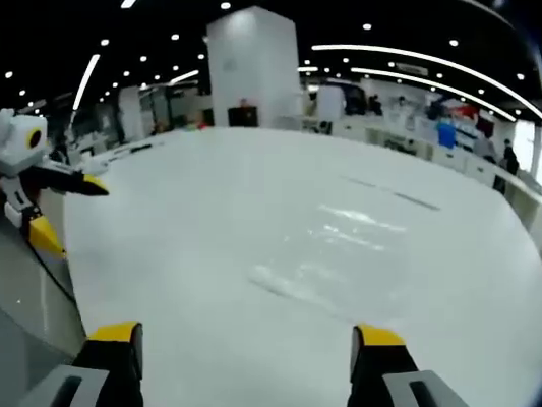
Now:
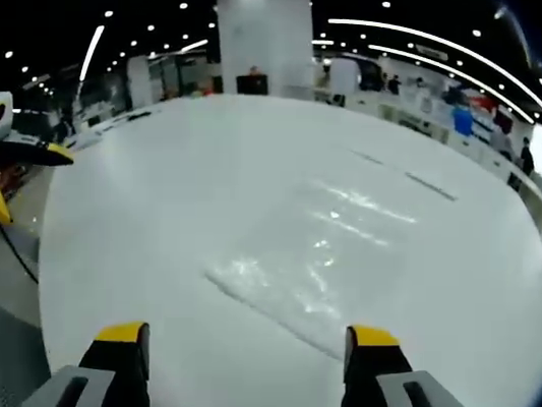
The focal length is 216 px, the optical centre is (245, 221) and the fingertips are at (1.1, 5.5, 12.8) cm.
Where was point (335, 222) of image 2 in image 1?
[338, 240]
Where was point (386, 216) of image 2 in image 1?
[383, 232]
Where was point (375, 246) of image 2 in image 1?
[376, 259]
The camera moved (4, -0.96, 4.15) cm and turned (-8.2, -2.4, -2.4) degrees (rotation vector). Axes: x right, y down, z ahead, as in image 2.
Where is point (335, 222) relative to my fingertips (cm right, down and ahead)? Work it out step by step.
In image 1: (338, 240)
Lens distortion: too large to triangulate
Depth by eye ~ 23.4 cm
Right of the camera ~ 10.4 cm
Down from the camera ~ 0.1 cm
From the fingertips = (right, down, depth) - fingertips = (10.4, 0.1, 23.4) - (1.1, 5.5, 12.8) = (9.3, -5.4, 10.6) cm
Between the fingers? no
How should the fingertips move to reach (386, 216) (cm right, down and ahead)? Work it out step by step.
In image 1: (383, 232)
Lens distortion: too large to triangulate
Depth by eye ~ 23.8 cm
Right of the camera ~ 18.5 cm
Down from the camera ~ -0.7 cm
From the fingertips = (right, down, depth) - fingertips = (18.5, -0.7, 23.8) - (1.1, 5.5, 12.8) = (17.4, -6.2, 11.0) cm
Between the fingers? no
